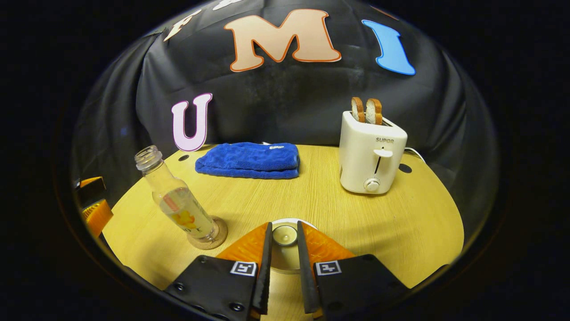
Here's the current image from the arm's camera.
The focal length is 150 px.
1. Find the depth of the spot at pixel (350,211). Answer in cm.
25 cm
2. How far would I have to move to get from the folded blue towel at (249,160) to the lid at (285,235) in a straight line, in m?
0.31 m
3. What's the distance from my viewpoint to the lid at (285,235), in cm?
13 cm
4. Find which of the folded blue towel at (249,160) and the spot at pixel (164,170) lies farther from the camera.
the folded blue towel at (249,160)
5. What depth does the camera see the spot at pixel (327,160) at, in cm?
44 cm
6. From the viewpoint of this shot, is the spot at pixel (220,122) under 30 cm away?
nope
